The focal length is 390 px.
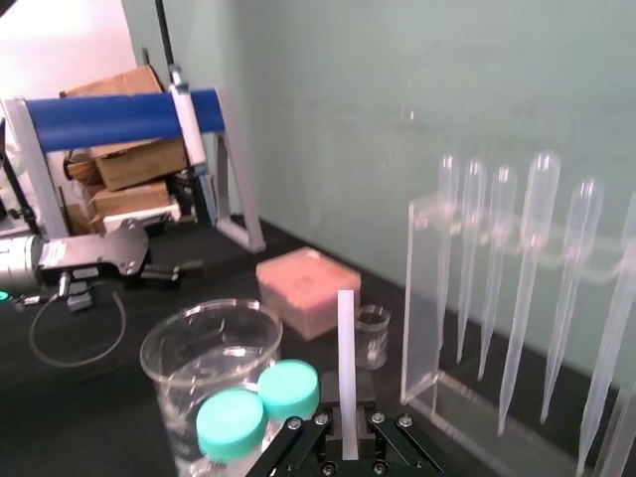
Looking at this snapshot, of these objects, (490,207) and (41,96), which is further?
(41,96)

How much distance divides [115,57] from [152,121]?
6.887 ft

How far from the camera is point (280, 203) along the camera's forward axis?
4.404 feet

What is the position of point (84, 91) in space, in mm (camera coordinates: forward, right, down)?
(1567, -958, -619)

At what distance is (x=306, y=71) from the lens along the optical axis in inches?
40.01

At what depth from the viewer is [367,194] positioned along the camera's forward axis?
96.9 cm

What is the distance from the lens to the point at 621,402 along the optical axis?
20.2 centimetres

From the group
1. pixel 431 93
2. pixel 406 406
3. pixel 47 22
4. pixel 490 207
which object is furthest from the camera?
pixel 47 22

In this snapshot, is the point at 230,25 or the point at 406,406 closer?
the point at 406,406

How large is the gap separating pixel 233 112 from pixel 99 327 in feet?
1.26

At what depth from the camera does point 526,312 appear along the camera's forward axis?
24.4cm

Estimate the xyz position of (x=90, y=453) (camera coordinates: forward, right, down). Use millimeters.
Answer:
(323, -192, 174)

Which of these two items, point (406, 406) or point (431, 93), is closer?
point (406, 406)

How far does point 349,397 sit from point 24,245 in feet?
1.17

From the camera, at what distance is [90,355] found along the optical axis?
44.3cm

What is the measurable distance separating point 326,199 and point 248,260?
0.51 metres

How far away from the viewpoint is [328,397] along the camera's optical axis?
15.4cm

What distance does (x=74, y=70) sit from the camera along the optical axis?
2135mm

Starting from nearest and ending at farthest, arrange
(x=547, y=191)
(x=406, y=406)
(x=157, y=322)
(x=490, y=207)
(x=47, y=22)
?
(x=547, y=191) < (x=490, y=207) < (x=406, y=406) < (x=157, y=322) < (x=47, y=22)

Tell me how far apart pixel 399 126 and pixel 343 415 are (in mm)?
754

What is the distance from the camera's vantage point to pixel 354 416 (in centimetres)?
15.1

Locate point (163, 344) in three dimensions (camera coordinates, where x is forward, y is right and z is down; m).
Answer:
(0.278, -0.113, 0.071)

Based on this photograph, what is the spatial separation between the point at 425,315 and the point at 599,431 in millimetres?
166
